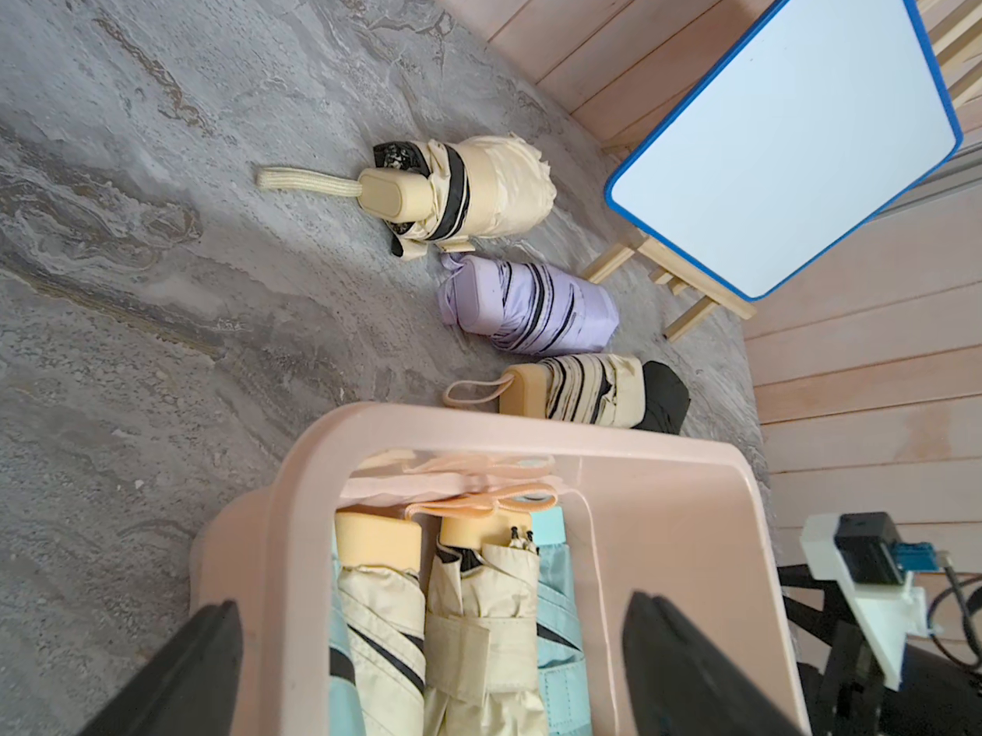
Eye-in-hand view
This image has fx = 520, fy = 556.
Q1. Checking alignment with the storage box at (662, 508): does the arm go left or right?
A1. right

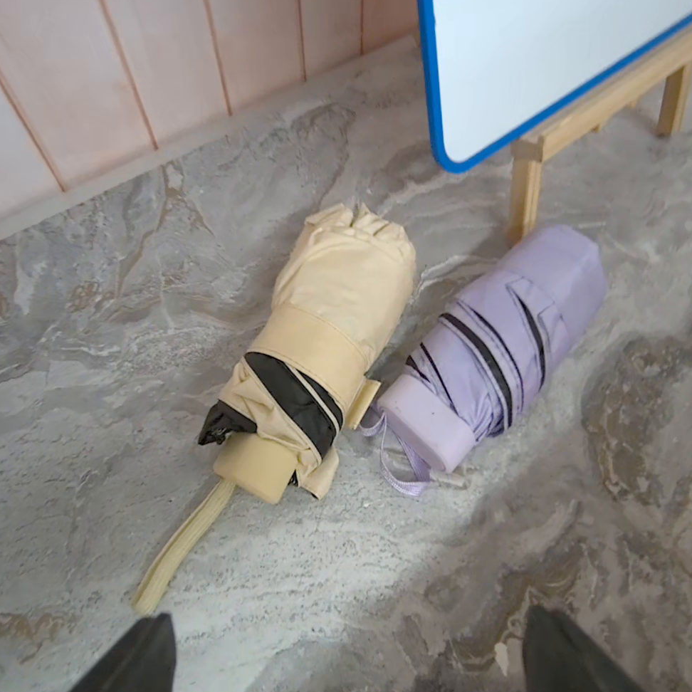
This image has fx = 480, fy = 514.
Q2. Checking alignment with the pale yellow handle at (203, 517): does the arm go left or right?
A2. left

